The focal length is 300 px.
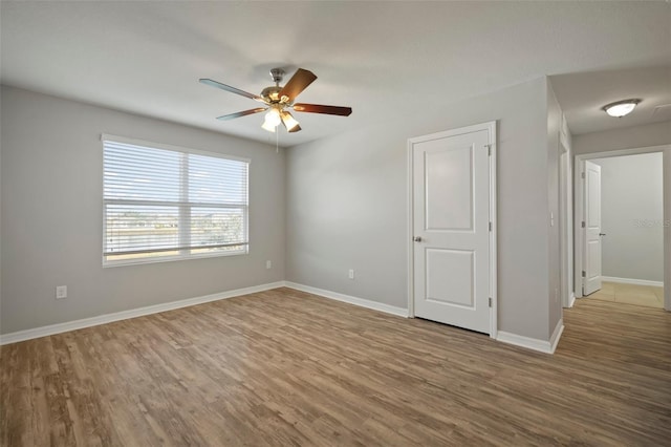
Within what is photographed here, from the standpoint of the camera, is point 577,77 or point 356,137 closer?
point 577,77

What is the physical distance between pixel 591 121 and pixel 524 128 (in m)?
1.86

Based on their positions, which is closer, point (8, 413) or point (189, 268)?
point (8, 413)

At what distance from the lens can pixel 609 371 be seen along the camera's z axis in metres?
2.33

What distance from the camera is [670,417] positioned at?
5.90ft

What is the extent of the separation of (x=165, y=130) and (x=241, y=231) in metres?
1.77

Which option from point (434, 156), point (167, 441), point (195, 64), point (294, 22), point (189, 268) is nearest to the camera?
point (167, 441)

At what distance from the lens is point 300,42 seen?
219 centimetres

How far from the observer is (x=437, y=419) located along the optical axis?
1787 mm

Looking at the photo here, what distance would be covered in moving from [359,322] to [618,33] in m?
3.30

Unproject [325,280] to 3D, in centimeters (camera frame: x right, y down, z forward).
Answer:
(-16, 90, 472)

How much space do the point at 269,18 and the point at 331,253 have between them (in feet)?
10.7

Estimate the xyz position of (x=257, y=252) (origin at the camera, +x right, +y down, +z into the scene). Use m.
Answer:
(-1.31, 0.48, 5.02)

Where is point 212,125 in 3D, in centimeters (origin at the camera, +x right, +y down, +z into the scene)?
(-169, -135, 412)

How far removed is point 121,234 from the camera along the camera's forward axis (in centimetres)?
362

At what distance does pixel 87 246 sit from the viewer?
338 cm

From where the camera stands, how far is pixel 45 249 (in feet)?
10.2

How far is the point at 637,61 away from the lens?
2.42 metres

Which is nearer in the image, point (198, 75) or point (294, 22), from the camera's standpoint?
point (294, 22)

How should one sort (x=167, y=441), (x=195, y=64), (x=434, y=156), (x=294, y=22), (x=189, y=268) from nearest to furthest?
1. (x=167, y=441)
2. (x=294, y=22)
3. (x=195, y=64)
4. (x=434, y=156)
5. (x=189, y=268)

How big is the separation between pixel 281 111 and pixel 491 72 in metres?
1.88

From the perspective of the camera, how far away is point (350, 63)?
2496mm

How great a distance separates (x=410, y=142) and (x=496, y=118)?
3.14 ft
